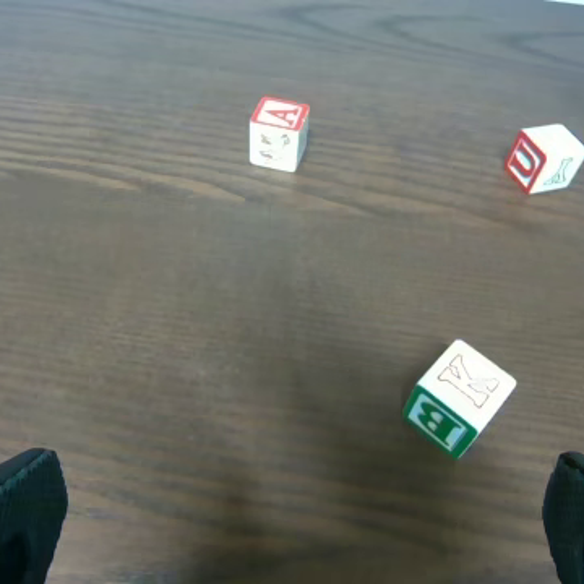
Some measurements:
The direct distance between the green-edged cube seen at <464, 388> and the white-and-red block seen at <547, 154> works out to 17.7 cm.
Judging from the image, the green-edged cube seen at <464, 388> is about 4.1 cm long.
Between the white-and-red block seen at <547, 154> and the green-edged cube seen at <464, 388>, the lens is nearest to the green-edged cube.
